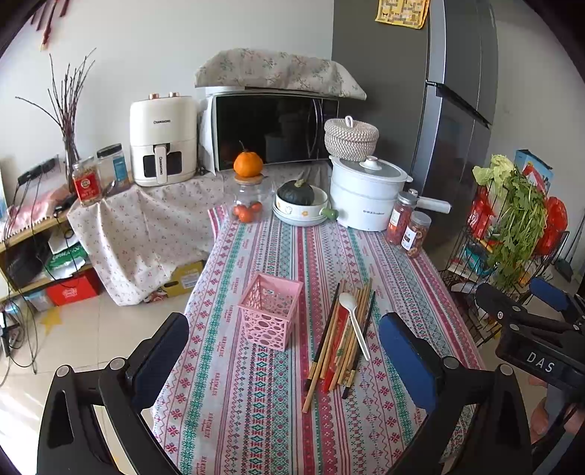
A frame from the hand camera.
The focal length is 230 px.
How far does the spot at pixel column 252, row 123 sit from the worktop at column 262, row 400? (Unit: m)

0.71 meters.

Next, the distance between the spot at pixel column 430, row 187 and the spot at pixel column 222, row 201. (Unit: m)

0.79 meters.

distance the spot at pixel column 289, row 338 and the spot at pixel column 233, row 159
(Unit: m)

0.56 meters.

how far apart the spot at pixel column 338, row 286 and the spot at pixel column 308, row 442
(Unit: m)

0.32 meters.

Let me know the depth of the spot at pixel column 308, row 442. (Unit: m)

0.22 meters.

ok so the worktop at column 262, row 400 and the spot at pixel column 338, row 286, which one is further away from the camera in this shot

The spot at pixel column 338, row 286.

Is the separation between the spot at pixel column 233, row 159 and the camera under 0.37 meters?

No.

